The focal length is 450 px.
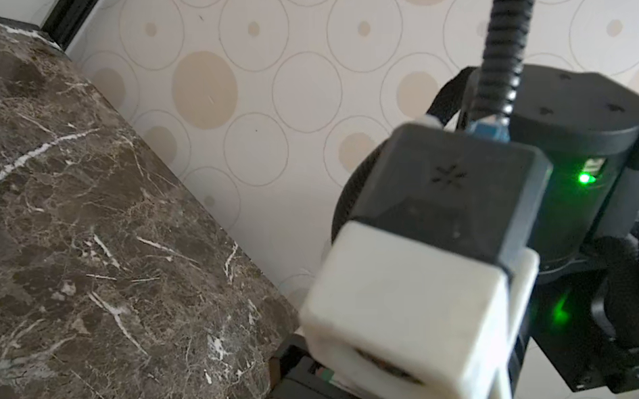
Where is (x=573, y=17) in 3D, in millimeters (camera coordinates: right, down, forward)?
(323, -211, 626)

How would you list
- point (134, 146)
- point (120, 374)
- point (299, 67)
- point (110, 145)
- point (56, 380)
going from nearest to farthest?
point (56, 380)
point (120, 374)
point (110, 145)
point (134, 146)
point (299, 67)

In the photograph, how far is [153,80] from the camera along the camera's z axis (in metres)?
0.721

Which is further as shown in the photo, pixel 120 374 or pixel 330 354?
pixel 120 374

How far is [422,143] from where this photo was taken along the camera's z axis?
92mm

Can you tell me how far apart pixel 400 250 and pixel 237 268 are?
555 millimetres

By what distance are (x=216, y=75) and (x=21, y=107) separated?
0.281 m

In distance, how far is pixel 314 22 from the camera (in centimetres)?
67.5

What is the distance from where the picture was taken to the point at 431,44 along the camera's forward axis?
25.89 inches

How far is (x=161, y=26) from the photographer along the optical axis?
0.705 m

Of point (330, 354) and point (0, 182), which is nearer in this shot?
point (330, 354)

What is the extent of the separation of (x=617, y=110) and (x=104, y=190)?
0.480 metres

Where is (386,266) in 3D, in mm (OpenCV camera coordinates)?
(11, 11, 78)

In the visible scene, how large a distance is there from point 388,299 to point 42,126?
530mm

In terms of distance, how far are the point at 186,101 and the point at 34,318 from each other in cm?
45.2

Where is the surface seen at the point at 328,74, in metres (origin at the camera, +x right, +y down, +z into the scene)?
(0.012, -0.162, 0.683)

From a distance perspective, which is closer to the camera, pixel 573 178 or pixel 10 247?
pixel 573 178

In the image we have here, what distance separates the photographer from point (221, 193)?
0.736 m

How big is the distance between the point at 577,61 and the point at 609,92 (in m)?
0.532

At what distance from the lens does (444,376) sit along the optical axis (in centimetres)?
6.7

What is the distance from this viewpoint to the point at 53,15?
692 millimetres

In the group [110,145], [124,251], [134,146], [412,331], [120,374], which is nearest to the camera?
[412,331]

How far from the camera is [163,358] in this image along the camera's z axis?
0.395 meters
